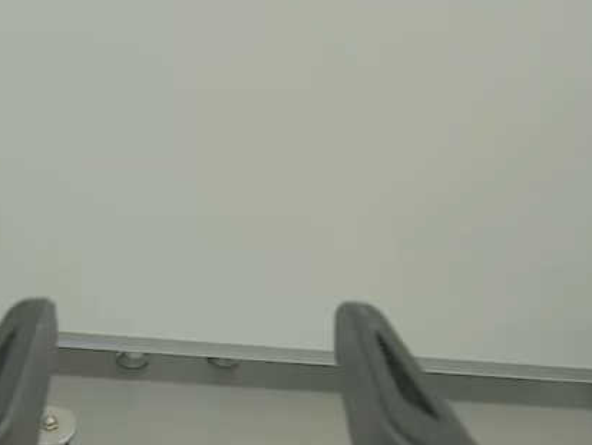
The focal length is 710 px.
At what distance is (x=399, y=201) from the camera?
66.1 cm

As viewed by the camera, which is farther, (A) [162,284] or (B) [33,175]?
(A) [162,284]

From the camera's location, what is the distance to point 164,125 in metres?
0.59

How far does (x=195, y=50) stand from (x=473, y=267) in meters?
0.34

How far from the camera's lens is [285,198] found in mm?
642

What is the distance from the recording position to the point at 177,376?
776 millimetres

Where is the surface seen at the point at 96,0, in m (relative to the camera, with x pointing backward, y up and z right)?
(-0.526, 0.168, -0.150)

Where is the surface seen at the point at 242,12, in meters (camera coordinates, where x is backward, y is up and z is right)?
(-0.551, 0.161, -0.042)

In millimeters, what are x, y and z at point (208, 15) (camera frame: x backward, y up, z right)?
(-548, 159, -68)

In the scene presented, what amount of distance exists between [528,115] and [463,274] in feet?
0.54

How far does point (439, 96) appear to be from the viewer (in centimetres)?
61.6

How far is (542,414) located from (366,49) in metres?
0.50

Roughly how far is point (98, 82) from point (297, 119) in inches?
6.61

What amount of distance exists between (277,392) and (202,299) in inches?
6.70

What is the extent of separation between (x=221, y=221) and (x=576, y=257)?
34.8cm

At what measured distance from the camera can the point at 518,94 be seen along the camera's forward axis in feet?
2.06

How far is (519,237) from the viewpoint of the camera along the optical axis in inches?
27.67

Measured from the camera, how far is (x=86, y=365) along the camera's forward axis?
758mm

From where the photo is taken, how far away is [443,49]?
23.45 inches

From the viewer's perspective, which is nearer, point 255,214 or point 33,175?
point 33,175
